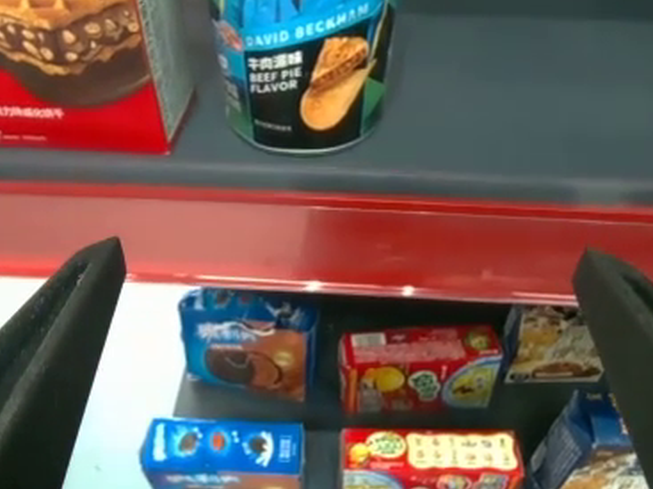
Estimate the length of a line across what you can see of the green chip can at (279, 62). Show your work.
Physical span: about 6.0 cm
Opposite edges: (219, 62), (385, 62)
Apparent span = 385 - 219 = 166 px
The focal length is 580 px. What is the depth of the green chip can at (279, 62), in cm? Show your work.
Distance = focal length * physical span / apparent span = 580 * 6.0 / 166 = 21.0 cm
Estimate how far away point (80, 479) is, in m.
1.077
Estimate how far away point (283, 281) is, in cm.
23.0
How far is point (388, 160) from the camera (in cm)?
22.2
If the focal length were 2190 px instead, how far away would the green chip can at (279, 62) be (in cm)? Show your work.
Distance = focal length * physical span / apparent span = 2190 * 6.0 / 166 = 79.2 cm
